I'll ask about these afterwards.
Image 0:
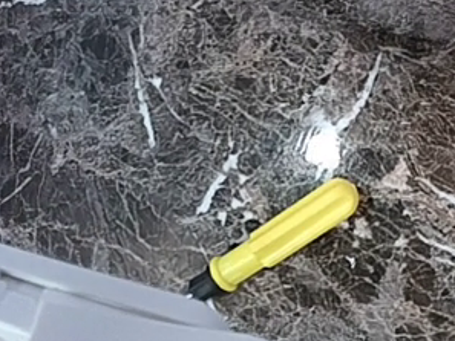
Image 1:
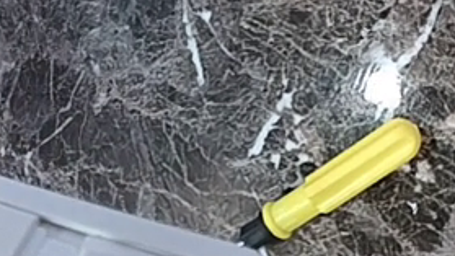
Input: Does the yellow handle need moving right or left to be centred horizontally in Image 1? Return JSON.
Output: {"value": "left"}
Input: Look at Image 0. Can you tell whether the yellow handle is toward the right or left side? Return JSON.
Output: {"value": "right"}
